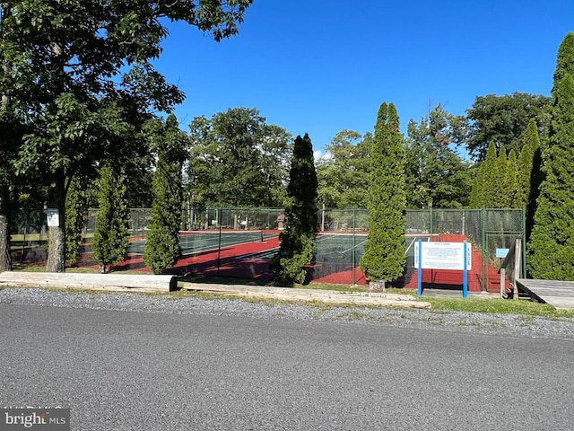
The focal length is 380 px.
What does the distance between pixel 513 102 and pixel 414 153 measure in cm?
2633

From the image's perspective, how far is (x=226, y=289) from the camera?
8578mm

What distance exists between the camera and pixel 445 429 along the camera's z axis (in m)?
2.78

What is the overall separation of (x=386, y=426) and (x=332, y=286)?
347 inches

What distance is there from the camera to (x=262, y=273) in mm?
14328

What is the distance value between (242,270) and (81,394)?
11.6 metres

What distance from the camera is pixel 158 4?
31.0 feet

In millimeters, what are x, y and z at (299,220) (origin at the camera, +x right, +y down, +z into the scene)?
(375, 153, 11727)

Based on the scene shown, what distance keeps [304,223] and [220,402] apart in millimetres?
8784

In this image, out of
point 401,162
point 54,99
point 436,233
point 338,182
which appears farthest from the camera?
point 338,182

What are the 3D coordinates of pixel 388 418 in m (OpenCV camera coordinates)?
(0.78, 1.57, 2.92)

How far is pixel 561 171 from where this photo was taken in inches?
371

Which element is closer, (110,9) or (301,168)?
(110,9)

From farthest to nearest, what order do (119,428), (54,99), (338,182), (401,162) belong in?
(338,182), (401,162), (54,99), (119,428)

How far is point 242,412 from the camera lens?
300cm

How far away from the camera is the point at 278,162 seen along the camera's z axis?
5778 centimetres

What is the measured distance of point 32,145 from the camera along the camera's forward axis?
7.88 m

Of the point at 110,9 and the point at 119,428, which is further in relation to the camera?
the point at 110,9

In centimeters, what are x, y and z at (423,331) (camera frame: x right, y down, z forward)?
(200, 170, 554)

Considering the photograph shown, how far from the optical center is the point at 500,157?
2333cm

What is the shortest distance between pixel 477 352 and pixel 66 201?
16.3m

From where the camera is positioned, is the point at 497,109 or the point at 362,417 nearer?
the point at 362,417

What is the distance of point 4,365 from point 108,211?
1127 cm
